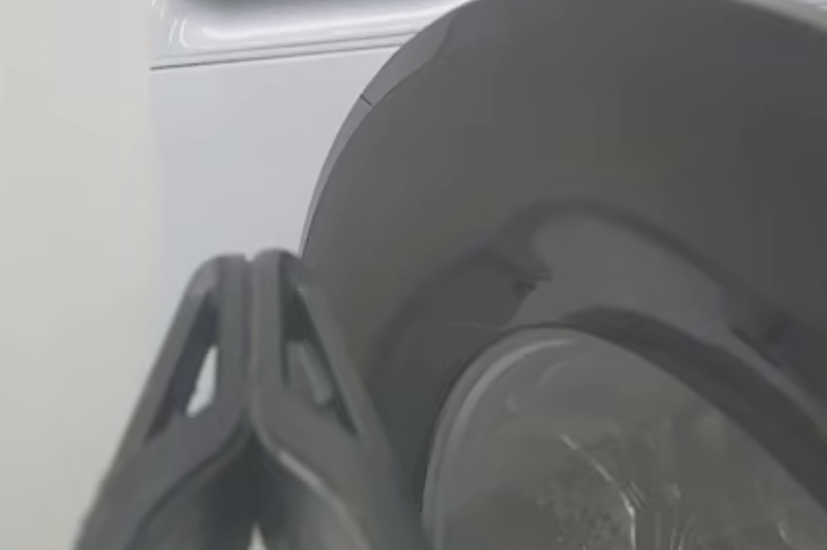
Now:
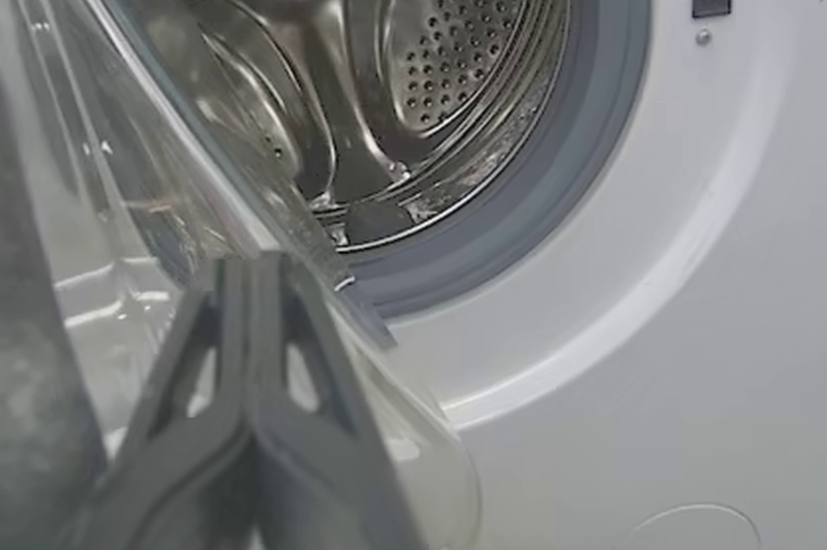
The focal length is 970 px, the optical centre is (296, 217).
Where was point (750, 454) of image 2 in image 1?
out of view
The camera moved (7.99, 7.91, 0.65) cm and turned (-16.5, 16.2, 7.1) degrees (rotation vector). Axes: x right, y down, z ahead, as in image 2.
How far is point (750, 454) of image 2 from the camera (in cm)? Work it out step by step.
In image 1: out of view, so can't triangulate
Depth ~ 63.2 cm
